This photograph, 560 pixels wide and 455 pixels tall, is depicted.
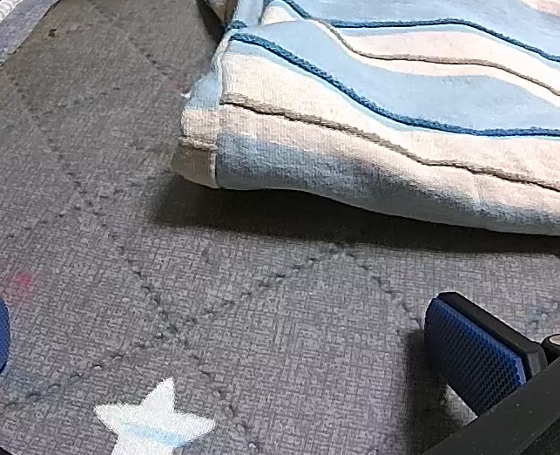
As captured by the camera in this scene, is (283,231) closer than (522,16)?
Yes

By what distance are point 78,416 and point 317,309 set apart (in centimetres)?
6.5

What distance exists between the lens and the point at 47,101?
226mm

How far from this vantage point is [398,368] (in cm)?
15.4

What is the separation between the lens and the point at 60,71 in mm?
241

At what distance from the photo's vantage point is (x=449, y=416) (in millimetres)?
144

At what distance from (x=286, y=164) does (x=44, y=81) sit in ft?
0.405

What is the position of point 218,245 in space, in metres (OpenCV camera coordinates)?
(-0.017, 0.005, 0.181)

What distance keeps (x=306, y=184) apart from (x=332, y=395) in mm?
55

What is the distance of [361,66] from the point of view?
7.91 inches

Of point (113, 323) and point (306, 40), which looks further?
point (306, 40)

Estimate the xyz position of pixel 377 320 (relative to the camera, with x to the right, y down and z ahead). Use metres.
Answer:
(0.025, 0.024, 0.165)

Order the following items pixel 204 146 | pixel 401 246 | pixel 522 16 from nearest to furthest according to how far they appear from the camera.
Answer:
pixel 204 146 < pixel 401 246 < pixel 522 16

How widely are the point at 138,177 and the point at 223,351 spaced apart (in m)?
0.071

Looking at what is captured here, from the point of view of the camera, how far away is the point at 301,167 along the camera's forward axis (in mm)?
166

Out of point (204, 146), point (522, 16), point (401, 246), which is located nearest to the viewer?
point (204, 146)

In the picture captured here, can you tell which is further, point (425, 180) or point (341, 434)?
point (425, 180)

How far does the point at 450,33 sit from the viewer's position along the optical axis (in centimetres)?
22.4

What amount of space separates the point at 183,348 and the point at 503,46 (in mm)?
158

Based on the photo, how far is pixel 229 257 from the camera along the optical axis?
0.178m

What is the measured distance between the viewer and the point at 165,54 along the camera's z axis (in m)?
0.254

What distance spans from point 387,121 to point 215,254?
0.060 m

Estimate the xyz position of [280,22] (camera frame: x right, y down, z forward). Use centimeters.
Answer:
(0.1, -6.4, 19.8)
